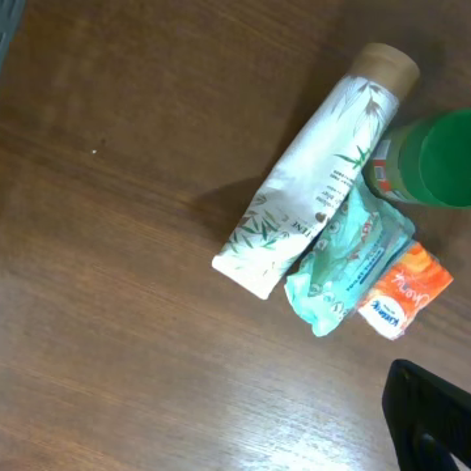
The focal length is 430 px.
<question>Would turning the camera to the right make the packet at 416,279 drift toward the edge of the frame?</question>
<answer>No.</answer>
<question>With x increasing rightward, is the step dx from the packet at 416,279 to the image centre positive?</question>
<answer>No.</answer>
